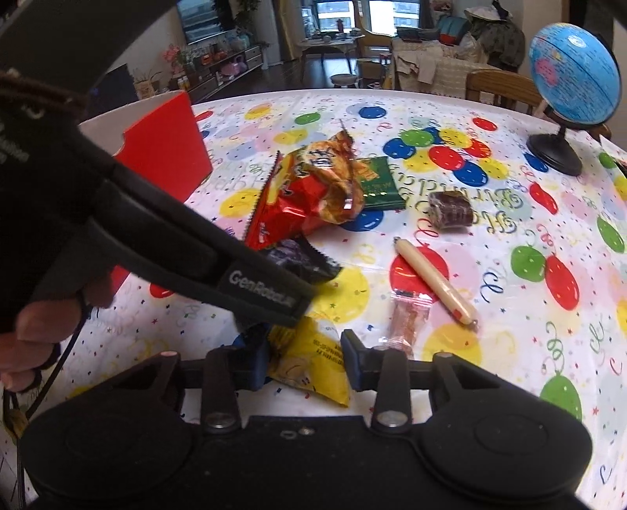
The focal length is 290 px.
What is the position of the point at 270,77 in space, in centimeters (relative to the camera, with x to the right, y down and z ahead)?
(-49.3, -250.1, 324.7)

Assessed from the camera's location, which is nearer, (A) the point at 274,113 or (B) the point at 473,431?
(B) the point at 473,431

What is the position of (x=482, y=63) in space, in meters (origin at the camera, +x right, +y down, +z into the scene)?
(1.093, -1.279, 1.248)

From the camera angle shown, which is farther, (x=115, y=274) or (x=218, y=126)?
(x=218, y=126)

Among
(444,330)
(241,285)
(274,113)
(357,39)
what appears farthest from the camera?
(357,39)

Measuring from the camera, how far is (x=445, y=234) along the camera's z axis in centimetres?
21.5

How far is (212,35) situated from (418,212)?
4062 millimetres

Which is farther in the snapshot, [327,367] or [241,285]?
[327,367]

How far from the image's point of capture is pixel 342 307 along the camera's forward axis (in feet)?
0.617

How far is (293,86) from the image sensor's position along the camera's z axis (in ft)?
9.181

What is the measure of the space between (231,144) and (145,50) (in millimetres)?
2927

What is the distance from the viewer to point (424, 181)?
10.30 inches

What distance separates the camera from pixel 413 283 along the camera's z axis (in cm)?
19.2

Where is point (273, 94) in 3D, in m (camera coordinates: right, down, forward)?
(-0.068, -0.338, 0.497)

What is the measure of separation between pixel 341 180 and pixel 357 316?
0.293ft

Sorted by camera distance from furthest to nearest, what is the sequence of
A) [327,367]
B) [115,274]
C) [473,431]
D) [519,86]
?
[519,86] → [115,274] → [327,367] → [473,431]

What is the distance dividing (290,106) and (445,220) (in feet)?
1.154

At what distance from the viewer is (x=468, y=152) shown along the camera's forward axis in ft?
0.958

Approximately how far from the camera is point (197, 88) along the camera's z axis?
8.109ft

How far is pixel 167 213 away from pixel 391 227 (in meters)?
0.193

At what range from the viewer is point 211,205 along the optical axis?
278 millimetres

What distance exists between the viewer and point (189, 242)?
0.069 metres

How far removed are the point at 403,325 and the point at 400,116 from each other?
0.336 meters
